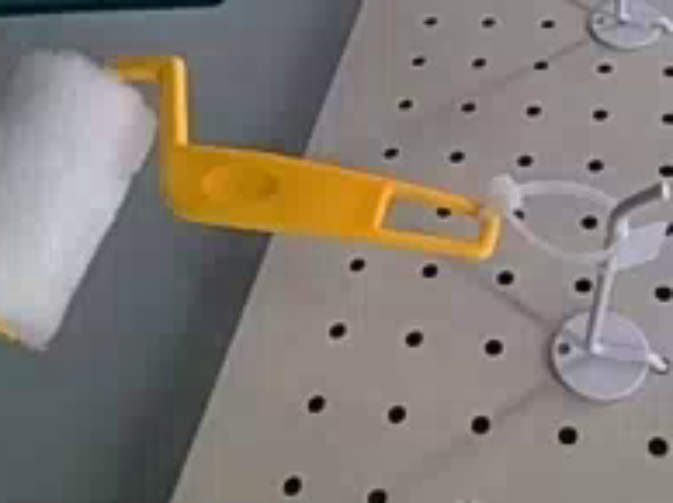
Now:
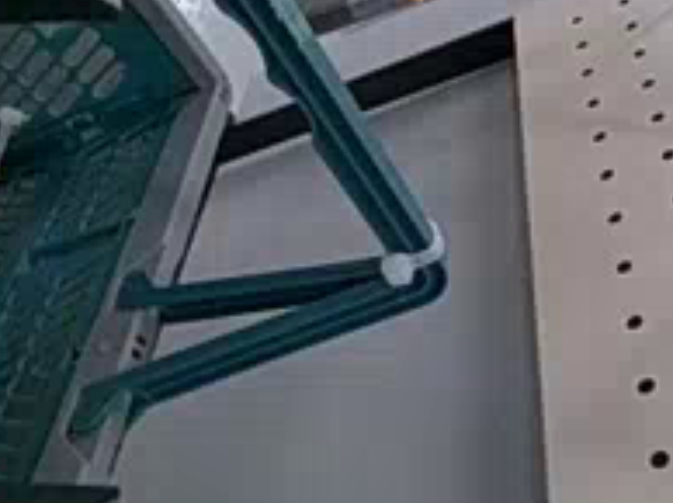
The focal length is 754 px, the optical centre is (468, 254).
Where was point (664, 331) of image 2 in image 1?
[424, 118]
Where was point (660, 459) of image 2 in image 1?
hidden
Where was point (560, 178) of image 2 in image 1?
out of view
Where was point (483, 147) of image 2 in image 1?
out of view
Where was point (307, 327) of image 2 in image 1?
out of view
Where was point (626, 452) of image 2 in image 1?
hidden
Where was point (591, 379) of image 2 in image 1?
[352, 136]
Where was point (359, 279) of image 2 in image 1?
out of view
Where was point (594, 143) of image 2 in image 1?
out of view
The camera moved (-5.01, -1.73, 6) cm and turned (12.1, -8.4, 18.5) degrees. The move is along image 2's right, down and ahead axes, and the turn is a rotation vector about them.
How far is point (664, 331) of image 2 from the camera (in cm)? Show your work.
Match in image 1: (424, 118)
Lens distortion: small
Without the rotation = (424, 118) rotated by (-12.1, 8.4, -18.5) degrees = (518, 279)
Shift in x = 518 - 664 = -146 px
Pixels from centre = 518 - 468 = 50 px
Depth = (focal length * move right - pixels from centre * move ahead) / shift = (754 * (-5.01) - 50 * 6) / (-146) = (-3777.54 - 300) / (-146) = -4077.54 / (-146) = 27.9 cm
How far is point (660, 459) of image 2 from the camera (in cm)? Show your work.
Match in image 1: hidden, so can't triangulate
Depth by eye: about 24.7 cm
